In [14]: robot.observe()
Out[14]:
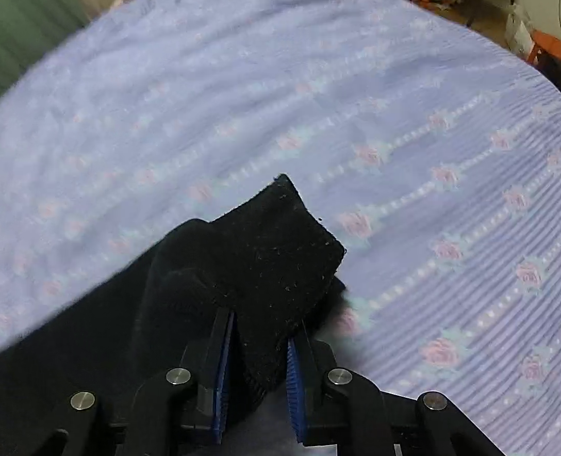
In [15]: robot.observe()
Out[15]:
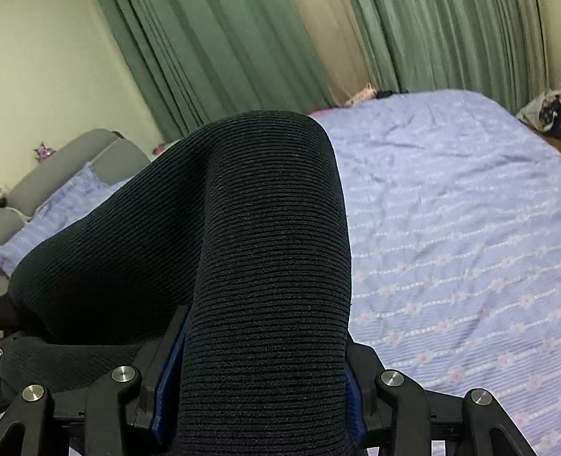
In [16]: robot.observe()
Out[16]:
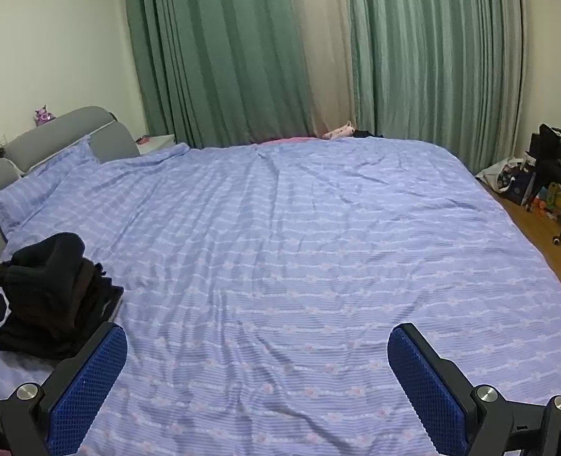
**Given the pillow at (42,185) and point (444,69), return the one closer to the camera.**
pillow at (42,185)

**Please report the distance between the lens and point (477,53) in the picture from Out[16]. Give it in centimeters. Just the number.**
187.2

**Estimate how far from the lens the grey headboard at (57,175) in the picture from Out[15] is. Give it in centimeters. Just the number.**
123.7

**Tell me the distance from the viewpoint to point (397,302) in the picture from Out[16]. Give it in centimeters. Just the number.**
67.7

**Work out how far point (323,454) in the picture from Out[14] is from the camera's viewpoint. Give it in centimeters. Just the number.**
14.7

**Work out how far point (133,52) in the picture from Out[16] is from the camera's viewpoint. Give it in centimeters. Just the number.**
215.0

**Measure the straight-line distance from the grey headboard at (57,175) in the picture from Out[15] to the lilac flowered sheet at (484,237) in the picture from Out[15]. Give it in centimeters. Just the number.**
165.6

